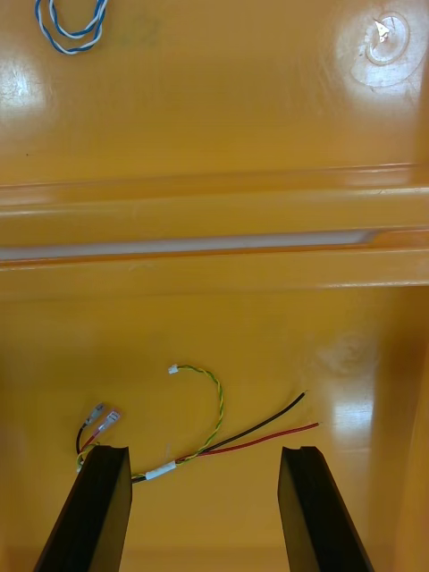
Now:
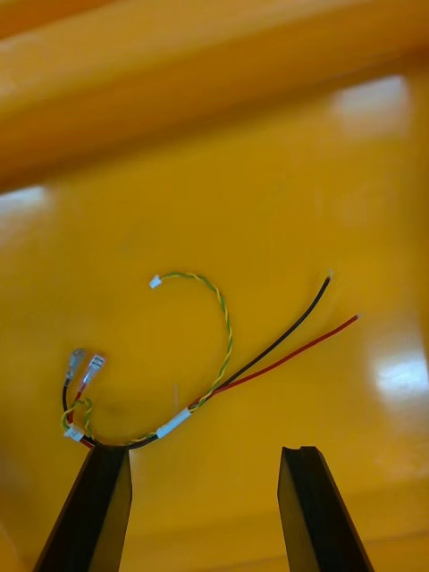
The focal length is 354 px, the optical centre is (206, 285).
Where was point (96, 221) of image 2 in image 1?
[138, 318]
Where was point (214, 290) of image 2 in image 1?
[216, 383]
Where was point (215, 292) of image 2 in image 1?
[217, 384]
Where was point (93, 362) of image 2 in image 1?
[110, 416]
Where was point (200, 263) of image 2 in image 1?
[210, 363]
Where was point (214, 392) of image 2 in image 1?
[198, 455]
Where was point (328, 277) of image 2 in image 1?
[303, 392]
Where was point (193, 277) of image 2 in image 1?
[203, 372]
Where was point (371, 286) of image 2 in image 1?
[334, 403]
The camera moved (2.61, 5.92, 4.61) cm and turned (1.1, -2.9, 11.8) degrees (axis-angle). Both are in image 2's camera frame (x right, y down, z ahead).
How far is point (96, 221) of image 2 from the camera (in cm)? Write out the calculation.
In image 1: (138, 318)
Lens distortion: small
Without the rotation = (138, 318) rotated by (-1.1, 2.9, -11.8) degrees = (165, 336)
Parallax in y = 336 - 221 = 115 px
Pixels from centre = 336 - 285 = 51 px
Depth = (focal length × move down - pixels from centre × move ahead) / parallax = (354 × 5.92 - 51 × 4.61) / 115 = (2095.68 - 235.11) / 115 = 1860.57 / 115 = 16.2 cm
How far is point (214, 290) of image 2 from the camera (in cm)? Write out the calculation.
In image 1: (216, 383)
Lens distortion: small
Without the rotation = (216, 383) rotated by (-1.1, 2.9, -11.8) degrees = (255, 385)
Parallax in y = 385 - 290 = 95 px
Pixels from centre = 385 - 285 = 100 px
Depth = (focal length × move down - pixels from centre × move ahead) / parallax = (354 × 5.92 - 100 × 4.61) / 95 = (2095.68 - 461) / 95 = 1634.68 / 95 = 17.2 cm
